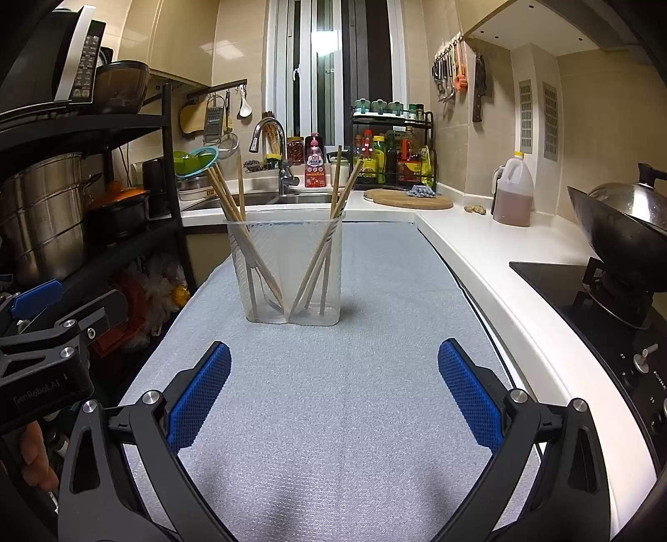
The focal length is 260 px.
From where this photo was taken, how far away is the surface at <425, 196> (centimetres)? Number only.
89.5
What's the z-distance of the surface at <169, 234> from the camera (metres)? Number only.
0.728
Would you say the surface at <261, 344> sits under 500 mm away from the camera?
yes
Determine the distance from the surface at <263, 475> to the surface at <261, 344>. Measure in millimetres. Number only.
180
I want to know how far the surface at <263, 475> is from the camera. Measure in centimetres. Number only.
16.3
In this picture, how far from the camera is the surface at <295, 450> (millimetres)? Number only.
189
